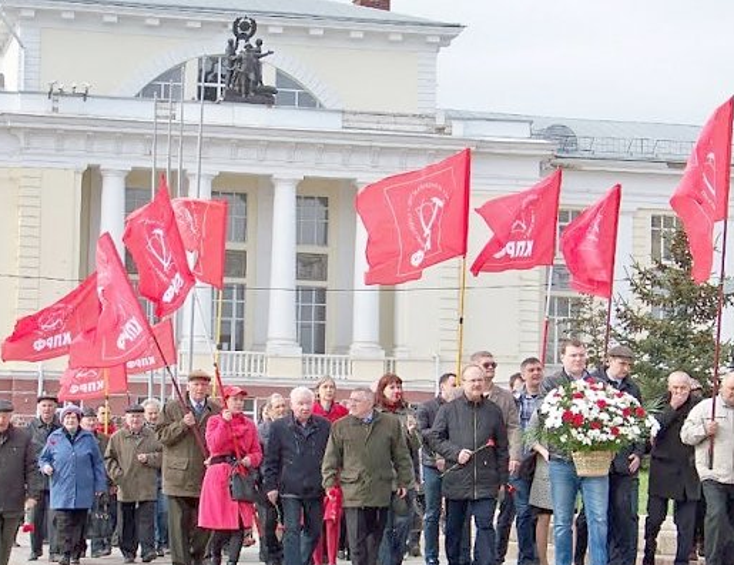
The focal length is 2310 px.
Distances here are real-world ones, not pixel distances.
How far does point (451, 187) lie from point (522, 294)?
43.0 meters

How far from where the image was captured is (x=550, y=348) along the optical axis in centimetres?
6838

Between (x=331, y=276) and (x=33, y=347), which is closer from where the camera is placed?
(x=33, y=347)

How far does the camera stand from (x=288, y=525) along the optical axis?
19.6 meters

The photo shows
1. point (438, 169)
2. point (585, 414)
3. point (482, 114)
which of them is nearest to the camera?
point (585, 414)

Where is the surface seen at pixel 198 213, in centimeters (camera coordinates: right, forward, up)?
(-221, 3043, 91)

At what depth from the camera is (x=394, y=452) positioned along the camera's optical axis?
19476 mm

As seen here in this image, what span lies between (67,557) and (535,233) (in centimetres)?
654

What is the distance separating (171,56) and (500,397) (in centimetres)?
4805

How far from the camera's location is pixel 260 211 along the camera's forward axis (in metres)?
67.7

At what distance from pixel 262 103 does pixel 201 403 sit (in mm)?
44989

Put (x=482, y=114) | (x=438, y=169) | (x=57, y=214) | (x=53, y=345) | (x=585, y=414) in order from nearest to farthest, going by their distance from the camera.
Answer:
(x=585, y=414)
(x=438, y=169)
(x=53, y=345)
(x=57, y=214)
(x=482, y=114)

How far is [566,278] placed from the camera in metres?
68.6

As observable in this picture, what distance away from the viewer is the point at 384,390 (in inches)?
811

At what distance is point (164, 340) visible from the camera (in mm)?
29132

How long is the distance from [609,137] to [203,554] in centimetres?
5392

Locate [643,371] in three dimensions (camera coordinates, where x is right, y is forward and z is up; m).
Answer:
(5.32, 44.51, -1.72)

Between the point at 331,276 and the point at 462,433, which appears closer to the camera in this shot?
the point at 462,433

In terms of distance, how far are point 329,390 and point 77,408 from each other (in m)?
4.49

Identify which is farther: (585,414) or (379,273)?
(379,273)

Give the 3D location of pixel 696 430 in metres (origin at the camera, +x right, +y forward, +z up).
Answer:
(2.72, 19.06, -1.22)

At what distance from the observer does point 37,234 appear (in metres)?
63.1

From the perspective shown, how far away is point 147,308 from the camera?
62431 mm
